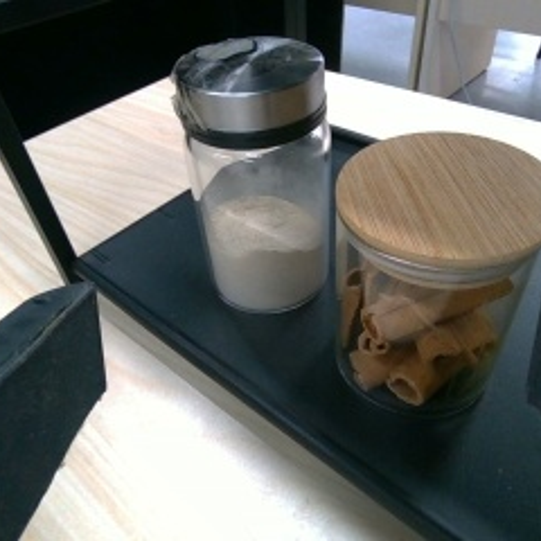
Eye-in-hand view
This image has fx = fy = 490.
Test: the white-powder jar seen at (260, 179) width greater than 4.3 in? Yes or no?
No.
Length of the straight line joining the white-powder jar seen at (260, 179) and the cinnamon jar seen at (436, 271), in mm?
roughly 73 mm
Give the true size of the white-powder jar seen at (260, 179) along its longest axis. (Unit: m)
It comes to about 0.111 m.
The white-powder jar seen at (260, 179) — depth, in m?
0.174 m from the camera.
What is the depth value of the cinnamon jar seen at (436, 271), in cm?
Close to 12.8 cm.
